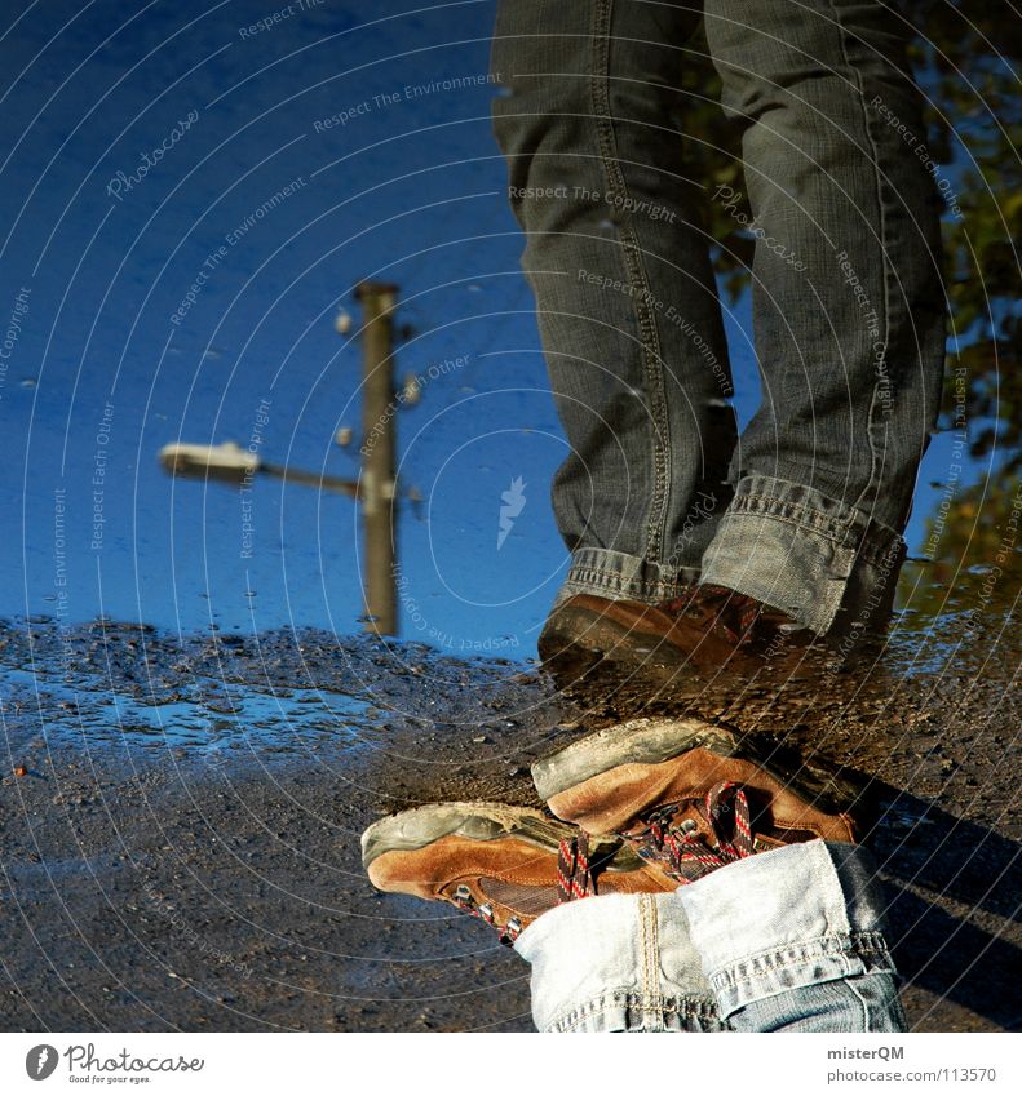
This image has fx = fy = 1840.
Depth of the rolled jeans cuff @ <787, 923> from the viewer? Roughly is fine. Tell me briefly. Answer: The distance between the lens and the rolled jeans cuff @ <787, 923> is 1.4 m.
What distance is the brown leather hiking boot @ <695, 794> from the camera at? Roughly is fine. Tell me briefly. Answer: Measured from the camera, the brown leather hiking boot @ <695, 794> is 1.4 m away.
